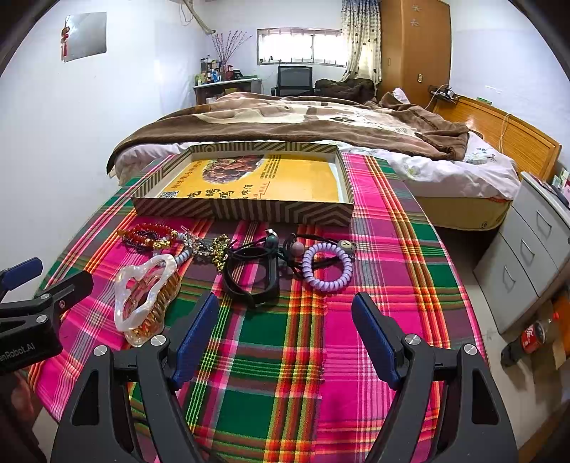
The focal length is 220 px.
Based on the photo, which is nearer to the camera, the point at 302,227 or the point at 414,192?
the point at 302,227

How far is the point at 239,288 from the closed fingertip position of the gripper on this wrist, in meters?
0.066

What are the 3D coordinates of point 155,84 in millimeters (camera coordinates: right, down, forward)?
(-1164, -1401, 1362)

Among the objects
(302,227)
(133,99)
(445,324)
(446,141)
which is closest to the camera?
(445,324)

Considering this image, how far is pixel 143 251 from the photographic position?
23.7cm

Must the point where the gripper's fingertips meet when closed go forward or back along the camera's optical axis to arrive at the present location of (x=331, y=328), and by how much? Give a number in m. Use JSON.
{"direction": "forward", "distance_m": 0.040}

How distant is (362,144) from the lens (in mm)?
714

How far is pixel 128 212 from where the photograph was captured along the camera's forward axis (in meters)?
0.306

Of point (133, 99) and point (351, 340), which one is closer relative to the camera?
point (351, 340)

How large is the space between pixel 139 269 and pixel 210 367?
0.109 metres

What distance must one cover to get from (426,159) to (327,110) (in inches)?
30.51

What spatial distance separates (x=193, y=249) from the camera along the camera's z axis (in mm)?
229

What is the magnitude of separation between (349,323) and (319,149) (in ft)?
1.169

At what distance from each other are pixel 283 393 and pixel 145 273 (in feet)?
0.523

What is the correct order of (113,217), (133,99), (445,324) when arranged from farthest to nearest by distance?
(133,99), (113,217), (445,324)

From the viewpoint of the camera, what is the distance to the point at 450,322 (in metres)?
0.159

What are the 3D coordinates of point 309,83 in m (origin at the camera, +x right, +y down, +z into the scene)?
(0.310, -1.884, 2.150)

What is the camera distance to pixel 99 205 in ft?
3.628

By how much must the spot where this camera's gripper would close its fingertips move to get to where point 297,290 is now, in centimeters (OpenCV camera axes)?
(1.2, 1.1, 7.1)

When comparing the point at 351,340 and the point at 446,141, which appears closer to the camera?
the point at 351,340

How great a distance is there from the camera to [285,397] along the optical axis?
0.127 meters

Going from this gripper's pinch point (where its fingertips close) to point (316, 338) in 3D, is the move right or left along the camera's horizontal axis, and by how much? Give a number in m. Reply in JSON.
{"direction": "right", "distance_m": 0.025}

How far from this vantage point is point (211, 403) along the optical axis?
12.0 cm

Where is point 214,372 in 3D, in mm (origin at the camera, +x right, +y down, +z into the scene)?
(-52, 102, 140)

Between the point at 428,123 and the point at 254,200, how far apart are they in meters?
1.485

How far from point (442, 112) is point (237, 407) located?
230.6 centimetres

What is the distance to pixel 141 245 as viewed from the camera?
0.240 metres
